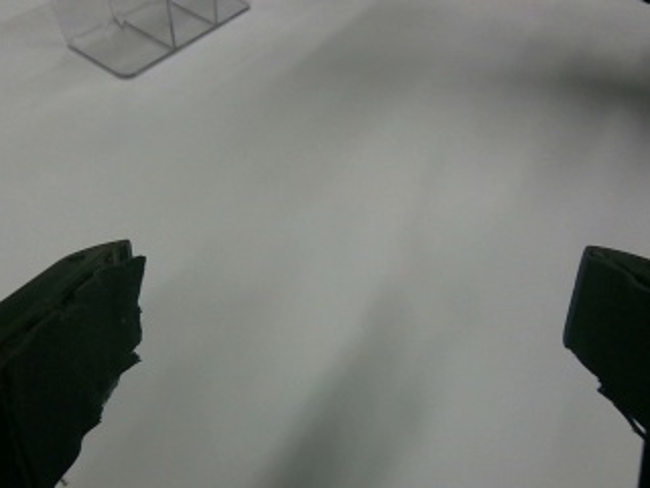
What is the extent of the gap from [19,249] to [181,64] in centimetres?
15.9

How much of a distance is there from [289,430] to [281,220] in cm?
10.2

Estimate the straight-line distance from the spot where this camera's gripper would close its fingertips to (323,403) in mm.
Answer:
86

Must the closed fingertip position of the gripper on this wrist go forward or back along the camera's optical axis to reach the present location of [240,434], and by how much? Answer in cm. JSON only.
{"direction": "forward", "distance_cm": 5.4}

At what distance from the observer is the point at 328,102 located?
284 mm

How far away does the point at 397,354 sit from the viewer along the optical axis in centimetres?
19.4

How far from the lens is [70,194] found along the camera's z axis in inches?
8.67

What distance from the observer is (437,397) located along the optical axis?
186mm

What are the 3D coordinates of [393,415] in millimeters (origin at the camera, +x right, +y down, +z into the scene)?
(27, 70, 179)

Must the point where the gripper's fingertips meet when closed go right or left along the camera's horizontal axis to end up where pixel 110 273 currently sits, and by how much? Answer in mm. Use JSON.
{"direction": "left", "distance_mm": 45}

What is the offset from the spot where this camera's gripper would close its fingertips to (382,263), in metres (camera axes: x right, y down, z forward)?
(0.023, 0.002, 0.106)

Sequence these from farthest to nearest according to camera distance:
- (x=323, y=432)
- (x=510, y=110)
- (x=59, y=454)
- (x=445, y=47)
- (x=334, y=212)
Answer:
(x=445, y=47)
(x=510, y=110)
(x=334, y=212)
(x=323, y=432)
(x=59, y=454)

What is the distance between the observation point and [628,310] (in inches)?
3.02

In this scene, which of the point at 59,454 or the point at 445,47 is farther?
the point at 445,47

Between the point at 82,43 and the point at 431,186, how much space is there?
0.783 ft

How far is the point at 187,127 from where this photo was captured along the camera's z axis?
258 millimetres

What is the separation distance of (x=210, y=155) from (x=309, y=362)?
13.0 cm

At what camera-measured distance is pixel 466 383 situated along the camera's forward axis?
0.191 metres

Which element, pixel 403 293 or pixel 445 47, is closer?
pixel 403 293

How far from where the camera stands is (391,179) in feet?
0.830

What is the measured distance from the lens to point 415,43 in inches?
13.22

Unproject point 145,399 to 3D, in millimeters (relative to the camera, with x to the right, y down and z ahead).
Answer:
(-71, 61, 170)

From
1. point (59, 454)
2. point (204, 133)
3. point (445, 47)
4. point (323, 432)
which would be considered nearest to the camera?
point (59, 454)

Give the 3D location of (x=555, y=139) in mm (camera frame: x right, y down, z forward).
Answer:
(151, -69, 293)

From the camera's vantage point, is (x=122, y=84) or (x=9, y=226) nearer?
(x=9, y=226)

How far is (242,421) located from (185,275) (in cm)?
7.1

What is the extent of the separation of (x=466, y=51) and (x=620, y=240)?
0.587 feet
